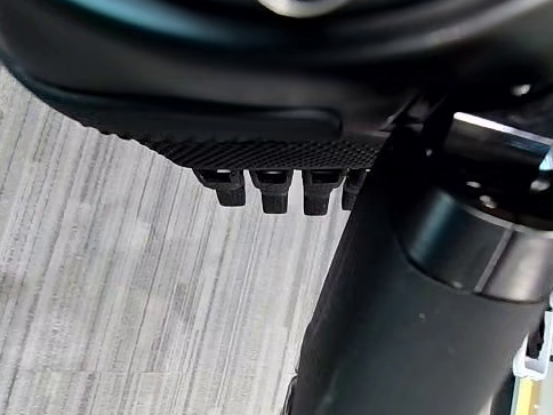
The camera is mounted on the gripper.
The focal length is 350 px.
Q1. How far away from the viewer does pixel [74, 215] sit? Answer in cm. Format: JSON
A1. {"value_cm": 59.7}

Q2. What is the depth value of pixel [387, 311]? Answer in cm. Format: JSON
A2. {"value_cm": 5.3}

Q3. Would you say pixel [57, 182] or pixel [240, 276] is farther from the camera? Format: JSON
A3. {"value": "pixel [240, 276]"}

Q4. Please identify which of pixel [67, 374] and pixel [177, 246] is nearest the camera. Format: JSON
A4. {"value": "pixel [67, 374]"}

Q5. Guess how far pixel [309, 178] is from the lens. Answer in cm. Format: JSON
A5. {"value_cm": 14.6}

Q6. How distant is pixel [67, 374] from pixel [57, 182]? Answer in cm. Format: JSON
A6. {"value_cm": 31.6}

Q7. Please compute the straight-line distance between pixel [309, 178] and pixel [74, 215]. Answer in cm. Format: JSON
A7. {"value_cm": 56.9}

